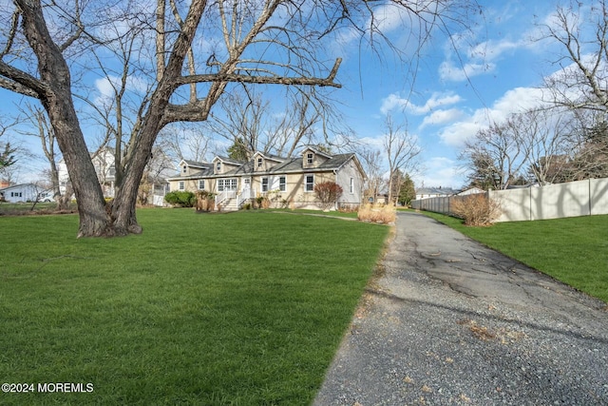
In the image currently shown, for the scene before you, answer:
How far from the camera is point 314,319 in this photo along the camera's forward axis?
3.19 meters

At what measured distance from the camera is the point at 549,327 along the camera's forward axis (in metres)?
3.26

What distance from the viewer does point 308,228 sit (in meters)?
11.3

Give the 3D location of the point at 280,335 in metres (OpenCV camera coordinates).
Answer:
(-0.21, 1.21, 2.78)

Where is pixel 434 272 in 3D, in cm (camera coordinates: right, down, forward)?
(251, 133, 580)

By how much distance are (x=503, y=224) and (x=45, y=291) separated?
1590cm

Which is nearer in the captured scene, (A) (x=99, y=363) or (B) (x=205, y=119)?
(A) (x=99, y=363)

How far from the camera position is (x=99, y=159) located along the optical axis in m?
34.1

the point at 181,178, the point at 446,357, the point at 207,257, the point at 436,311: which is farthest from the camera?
the point at 181,178

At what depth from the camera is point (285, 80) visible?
6.54m

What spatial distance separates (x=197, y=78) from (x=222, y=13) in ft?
8.71

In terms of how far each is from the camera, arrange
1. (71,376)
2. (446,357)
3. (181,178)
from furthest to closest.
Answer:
(181,178), (446,357), (71,376)

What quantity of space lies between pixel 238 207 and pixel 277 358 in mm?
23753

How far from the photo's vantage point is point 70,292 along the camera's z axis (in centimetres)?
373

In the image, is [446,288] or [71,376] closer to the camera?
[71,376]

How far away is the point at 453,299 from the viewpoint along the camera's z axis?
420cm

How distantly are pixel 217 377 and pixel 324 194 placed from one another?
2218 centimetres

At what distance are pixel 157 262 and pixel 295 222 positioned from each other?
802 cm

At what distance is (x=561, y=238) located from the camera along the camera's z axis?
30.2 feet

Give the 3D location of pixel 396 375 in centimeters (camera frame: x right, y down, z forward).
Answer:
(70, 129, 228)

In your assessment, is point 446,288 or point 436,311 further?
point 446,288

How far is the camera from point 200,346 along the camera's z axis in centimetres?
249

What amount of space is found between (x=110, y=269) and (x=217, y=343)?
11.0 ft
